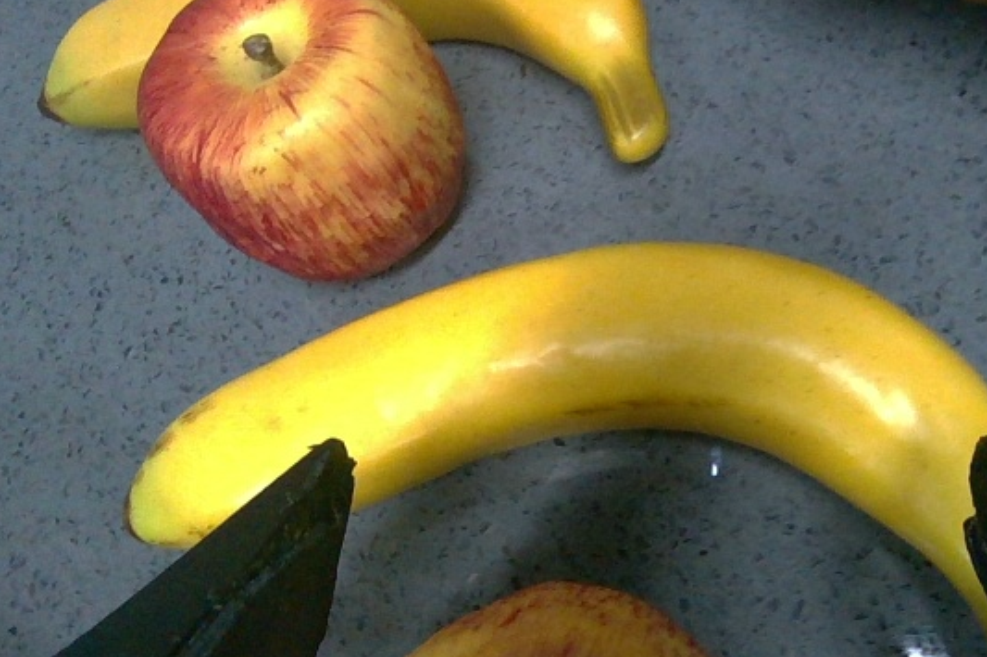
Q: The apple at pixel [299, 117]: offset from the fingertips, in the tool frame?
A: left: 2.6 inches / up: 1.0 inches / forward: 2.8 inches
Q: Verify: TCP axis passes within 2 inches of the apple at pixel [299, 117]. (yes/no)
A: no
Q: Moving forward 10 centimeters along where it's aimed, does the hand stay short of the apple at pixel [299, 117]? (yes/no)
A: no
